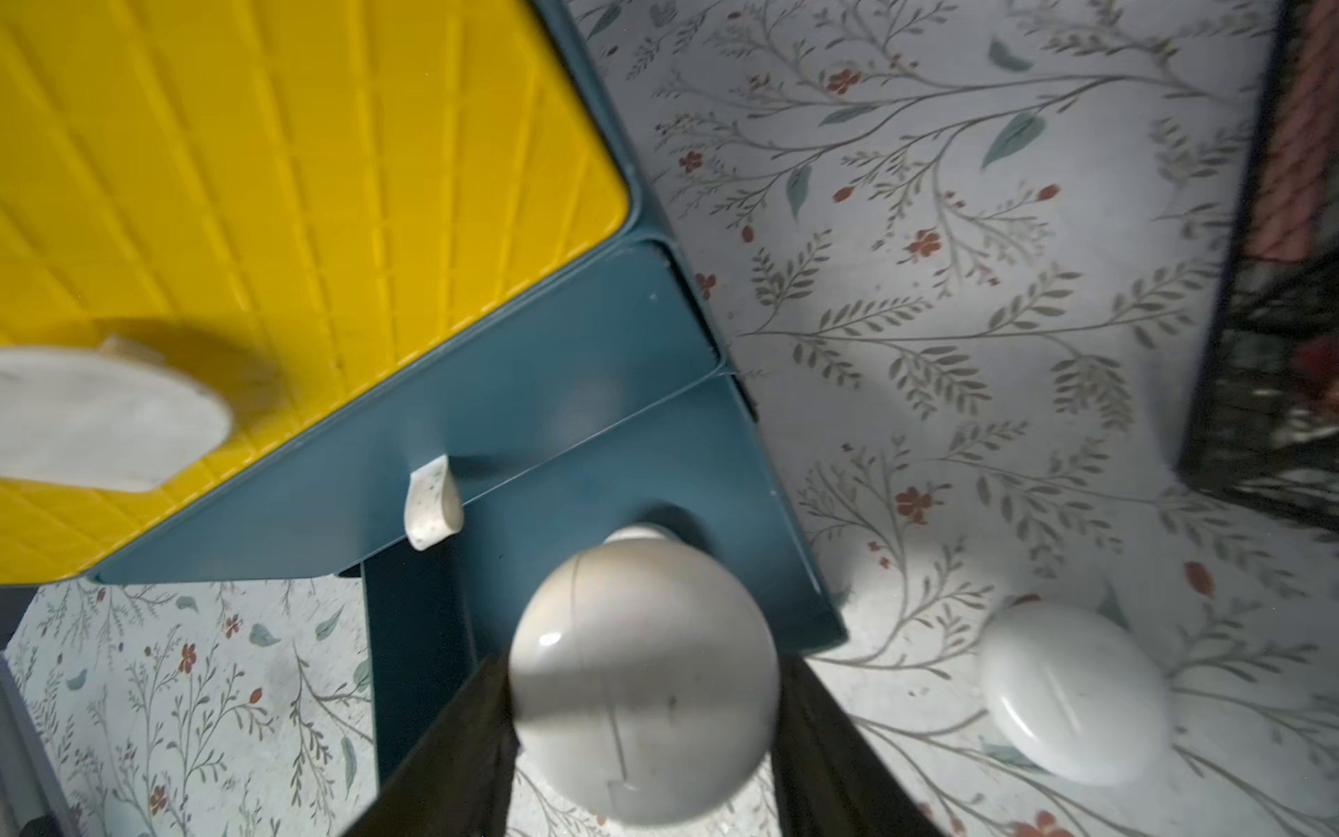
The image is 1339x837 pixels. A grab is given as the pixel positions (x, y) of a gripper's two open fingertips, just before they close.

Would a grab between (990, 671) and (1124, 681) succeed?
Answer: No

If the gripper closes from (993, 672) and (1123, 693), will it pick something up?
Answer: No

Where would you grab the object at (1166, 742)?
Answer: [[1018, 791], [1090, 578]]

